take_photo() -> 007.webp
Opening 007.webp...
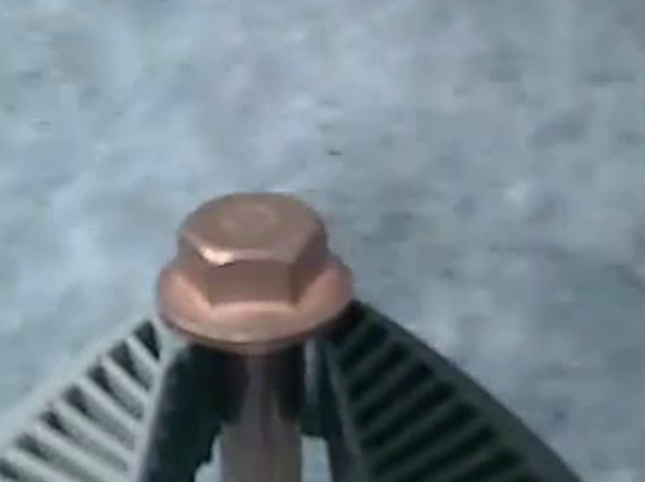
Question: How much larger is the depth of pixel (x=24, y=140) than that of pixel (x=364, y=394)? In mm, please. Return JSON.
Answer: {"answer_mm": 45}

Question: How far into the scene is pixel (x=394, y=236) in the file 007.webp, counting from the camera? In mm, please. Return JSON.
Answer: {"answer_mm": 155}

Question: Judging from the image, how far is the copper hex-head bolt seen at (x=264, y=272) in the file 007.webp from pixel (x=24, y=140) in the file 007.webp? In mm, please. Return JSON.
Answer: {"answer_mm": 60}

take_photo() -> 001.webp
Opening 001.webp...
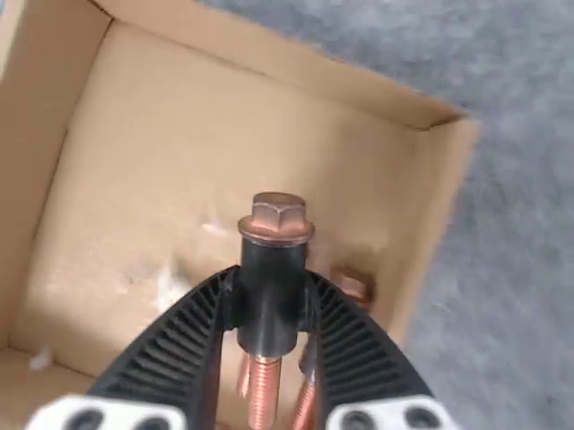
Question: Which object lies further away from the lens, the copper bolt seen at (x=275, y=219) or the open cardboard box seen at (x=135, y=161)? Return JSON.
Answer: {"answer": "open cardboard box"}

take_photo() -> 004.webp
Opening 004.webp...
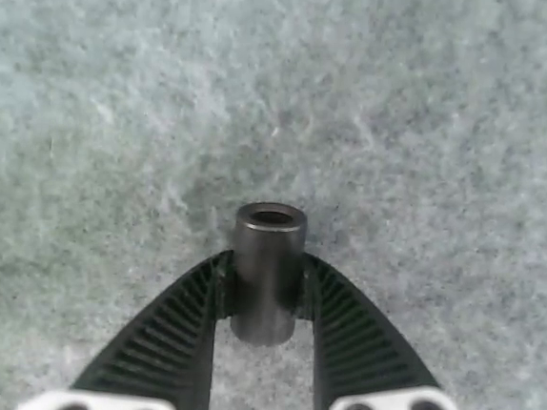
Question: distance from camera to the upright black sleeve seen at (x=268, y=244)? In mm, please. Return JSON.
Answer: {"answer_mm": 106}

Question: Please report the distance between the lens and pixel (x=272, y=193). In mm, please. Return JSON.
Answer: {"answer_mm": 124}

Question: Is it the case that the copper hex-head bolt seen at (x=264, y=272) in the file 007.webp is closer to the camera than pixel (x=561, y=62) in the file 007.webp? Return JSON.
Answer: {"answer": true}

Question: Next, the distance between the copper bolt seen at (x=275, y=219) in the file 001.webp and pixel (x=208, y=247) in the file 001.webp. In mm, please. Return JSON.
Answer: {"answer_mm": 79}

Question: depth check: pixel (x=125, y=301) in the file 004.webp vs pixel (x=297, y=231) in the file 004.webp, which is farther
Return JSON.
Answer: {"answer": "pixel (x=125, y=301) in the file 004.webp"}

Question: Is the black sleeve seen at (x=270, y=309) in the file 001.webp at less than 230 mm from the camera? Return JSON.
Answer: {"answer": true}

